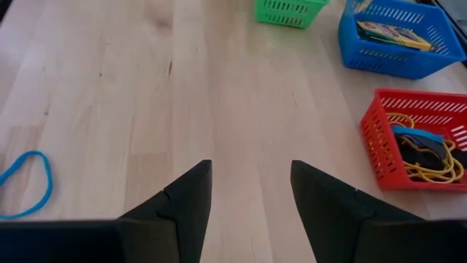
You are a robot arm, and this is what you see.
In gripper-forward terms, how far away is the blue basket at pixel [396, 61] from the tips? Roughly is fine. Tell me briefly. 10 in.
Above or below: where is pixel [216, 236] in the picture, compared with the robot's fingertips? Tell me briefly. In the picture, pixel [216, 236] is below the robot's fingertips.
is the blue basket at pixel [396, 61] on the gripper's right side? yes
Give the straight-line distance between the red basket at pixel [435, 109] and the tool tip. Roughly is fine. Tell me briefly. Around 12 in, I'd say.
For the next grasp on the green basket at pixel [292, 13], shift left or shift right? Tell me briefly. My answer: right.
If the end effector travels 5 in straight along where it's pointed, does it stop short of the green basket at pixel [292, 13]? yes
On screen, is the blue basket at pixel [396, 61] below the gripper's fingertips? No.
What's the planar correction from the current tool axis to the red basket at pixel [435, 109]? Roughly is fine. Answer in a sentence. Aligning the claw with the red basket at pixel [435, 109] in gripper coordinates takes 10 in right and 1 in down.
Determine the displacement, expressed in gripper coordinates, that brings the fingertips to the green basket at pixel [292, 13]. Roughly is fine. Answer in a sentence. The gripper should go 3 in right, 4 in up and 12 in forward.
